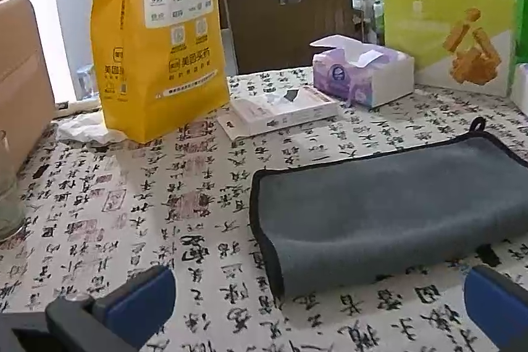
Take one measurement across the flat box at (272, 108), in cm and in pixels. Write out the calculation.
Physical span: about 16.1 cm
Edges: (218, 122), (326, 96)
Span in pixels = sqrt((326 - 218)^2 + (122 - 96)^2) = 111 px
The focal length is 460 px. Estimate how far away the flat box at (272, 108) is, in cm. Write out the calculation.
Depth = focal length * physical span / span in pixels = 460 * 16.1 / 111 = 66.7 cm
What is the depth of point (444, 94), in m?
0.717
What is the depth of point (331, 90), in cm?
72.7
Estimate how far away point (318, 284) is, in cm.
34.5
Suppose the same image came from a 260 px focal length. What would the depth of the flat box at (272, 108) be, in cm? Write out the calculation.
Depth = focal length * physical span / span in pixels = 260 * 16.1 / 111 = 37.7 cm
